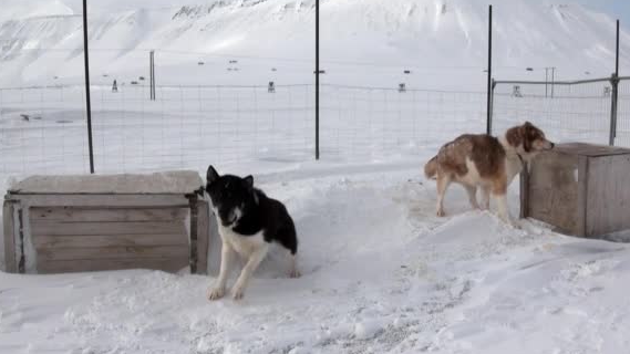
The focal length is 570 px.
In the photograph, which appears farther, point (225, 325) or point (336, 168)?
point (336, 168)

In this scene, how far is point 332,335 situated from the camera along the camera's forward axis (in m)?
3.82

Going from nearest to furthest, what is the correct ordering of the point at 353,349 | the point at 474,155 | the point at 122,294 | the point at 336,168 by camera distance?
the point at 353,349 < the point at 122,294 < the point at 474,155 < the point at 336,168

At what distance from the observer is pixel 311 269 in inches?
219

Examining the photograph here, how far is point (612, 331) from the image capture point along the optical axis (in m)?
3.54

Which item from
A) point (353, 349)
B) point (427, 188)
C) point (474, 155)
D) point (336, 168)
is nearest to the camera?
point (353, 349)

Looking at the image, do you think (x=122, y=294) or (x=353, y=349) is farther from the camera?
(x=122, y=294)

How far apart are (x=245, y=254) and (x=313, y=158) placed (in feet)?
20.1

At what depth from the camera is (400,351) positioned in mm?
3534

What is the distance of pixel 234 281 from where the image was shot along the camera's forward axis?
5170mm

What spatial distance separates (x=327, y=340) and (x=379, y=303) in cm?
72

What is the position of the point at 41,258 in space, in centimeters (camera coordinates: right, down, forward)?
(-256, 76, 531)

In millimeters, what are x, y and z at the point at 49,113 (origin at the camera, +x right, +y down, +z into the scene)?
(-9035, -2164, 19327)

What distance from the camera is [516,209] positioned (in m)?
7.16

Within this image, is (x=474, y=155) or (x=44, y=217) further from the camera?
(x=474, y=155)

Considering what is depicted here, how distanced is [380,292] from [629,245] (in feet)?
8.53

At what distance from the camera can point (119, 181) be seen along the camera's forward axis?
558 centimetres

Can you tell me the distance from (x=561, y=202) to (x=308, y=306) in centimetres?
341

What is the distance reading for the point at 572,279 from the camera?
14.9 ft

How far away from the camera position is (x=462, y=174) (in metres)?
6.57

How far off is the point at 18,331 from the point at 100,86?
42.9 m

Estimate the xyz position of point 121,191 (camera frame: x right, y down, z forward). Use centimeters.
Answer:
(-181, 14, 531)

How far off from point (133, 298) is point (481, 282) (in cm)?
281
